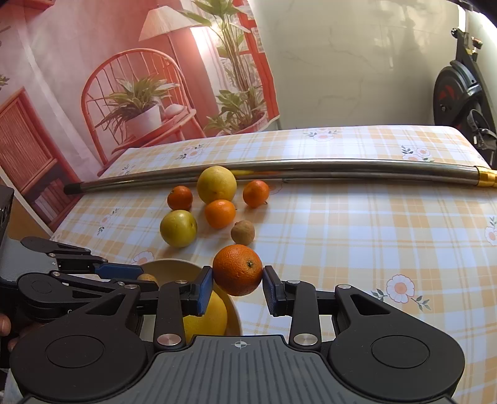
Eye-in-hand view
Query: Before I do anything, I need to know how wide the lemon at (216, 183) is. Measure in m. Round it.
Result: I'd say 0.05 meters.
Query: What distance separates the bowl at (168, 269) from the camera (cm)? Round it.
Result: 25 centimeters or so.
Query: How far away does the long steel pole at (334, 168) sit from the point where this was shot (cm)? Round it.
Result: Around 29 centimeters.
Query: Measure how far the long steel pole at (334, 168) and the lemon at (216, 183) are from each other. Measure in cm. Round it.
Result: About 16 centimeters.
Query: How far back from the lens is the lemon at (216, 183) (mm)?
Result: About 298 millimeters from the camera.
